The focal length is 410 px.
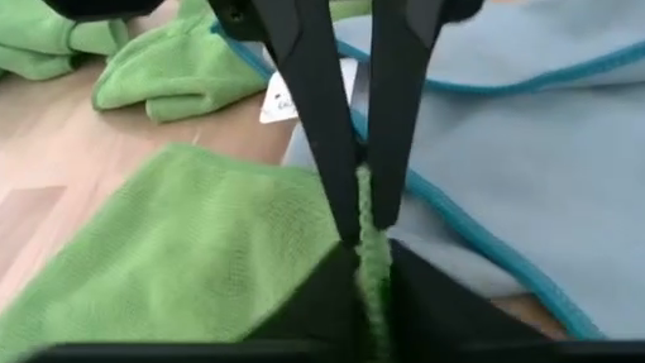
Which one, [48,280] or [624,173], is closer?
[624,173]

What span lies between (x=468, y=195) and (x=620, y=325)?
65mm

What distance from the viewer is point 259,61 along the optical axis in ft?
0.813

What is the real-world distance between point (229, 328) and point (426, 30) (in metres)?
0.123

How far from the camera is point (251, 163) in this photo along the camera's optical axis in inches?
8.31

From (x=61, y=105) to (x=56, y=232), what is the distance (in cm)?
14.8

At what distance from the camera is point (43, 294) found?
0.617 ft

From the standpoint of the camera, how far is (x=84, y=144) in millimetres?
280

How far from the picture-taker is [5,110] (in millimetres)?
353

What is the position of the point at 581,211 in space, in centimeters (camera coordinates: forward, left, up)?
(14.9, -9.6, -1.1)

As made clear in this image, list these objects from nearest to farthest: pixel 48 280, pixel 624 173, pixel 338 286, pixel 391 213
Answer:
1. pixel 338 286
2. pixel 391 213
3. pixel 624 173
4. pixel 48 280

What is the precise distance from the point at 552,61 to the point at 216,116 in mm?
185

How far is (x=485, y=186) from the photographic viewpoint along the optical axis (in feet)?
0.537

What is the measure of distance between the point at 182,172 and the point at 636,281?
20.1 cm

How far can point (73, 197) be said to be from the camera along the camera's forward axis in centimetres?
24.4

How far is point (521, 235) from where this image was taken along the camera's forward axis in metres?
0.147

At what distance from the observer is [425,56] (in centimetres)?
8.9

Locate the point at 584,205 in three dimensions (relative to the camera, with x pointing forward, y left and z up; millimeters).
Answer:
(150, -99, -9)

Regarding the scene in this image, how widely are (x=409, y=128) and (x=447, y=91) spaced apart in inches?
4.44

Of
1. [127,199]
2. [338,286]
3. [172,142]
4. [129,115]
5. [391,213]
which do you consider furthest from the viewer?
[129,115]

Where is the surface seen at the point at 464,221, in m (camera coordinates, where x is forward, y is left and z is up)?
(0.146, -0.051, -0.015)

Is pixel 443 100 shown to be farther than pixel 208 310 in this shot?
Yes

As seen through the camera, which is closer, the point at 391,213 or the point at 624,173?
the point at 391,213
